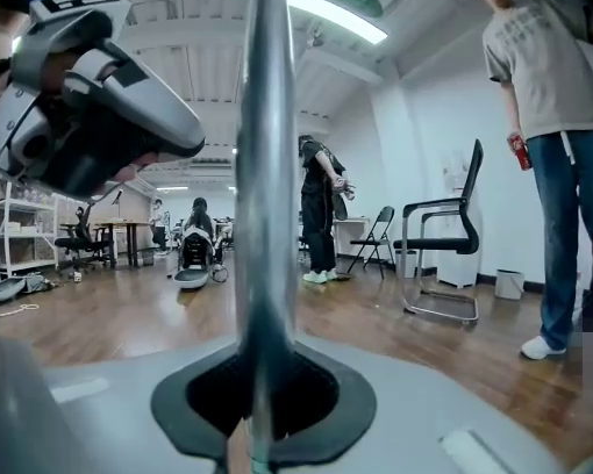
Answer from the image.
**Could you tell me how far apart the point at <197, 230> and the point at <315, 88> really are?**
Approx. 2872 millimeters

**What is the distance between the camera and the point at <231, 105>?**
Approx. 2558 millimeters

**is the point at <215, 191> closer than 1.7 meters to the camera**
No

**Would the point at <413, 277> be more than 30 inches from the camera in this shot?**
Yes

